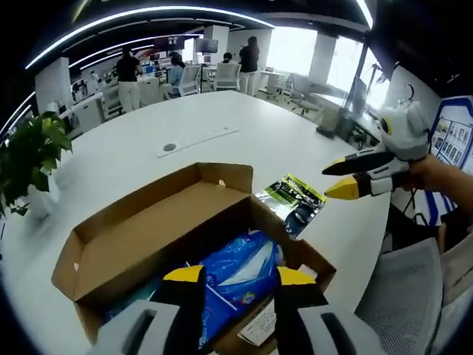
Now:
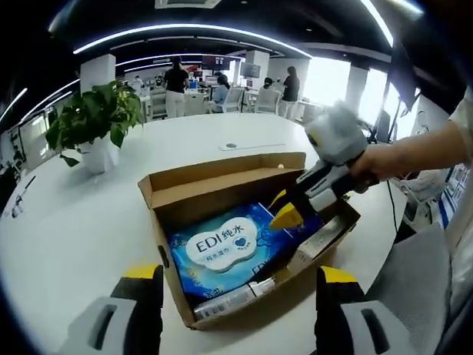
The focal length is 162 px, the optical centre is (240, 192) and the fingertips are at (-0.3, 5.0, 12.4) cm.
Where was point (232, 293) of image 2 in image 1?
out of view
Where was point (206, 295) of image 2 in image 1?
out of view
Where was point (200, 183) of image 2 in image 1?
[127, 227]
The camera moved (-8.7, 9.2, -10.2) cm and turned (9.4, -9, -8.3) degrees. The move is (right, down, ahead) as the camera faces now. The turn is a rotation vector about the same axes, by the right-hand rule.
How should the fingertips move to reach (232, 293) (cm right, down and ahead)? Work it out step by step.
In image 1: out of view, so can't triangulate
Estimated depth ≈ 17.4 cm
Right of the camera ≈ -1.0 cm
Down from the camera ≈ 12.5 cm
Offset = (right, down, depth) - fingertips = (-1.0, 12.5, 17.4) - (-0.3, 5.0, 12.4) = (-0.7, 7.5, 5.0) cm
Would the fingertips close on that exact spot? no
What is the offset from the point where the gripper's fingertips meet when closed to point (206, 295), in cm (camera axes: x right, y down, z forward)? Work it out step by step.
In image 1: out of view, so can't triangulate
Estimated depth ≈ 16.8 cm
Right of the camera ≈ -4.2 cm
Down from the camera ≈ 12.6 cm
Offset = (right, down, depth) - fingertips = (-4.2, 12.6, 16.8) - (-0.3, 5.0, 12.4) = (-3.9, 7.6, 4.4) cm
Would the fingertips close on that exact spot? no
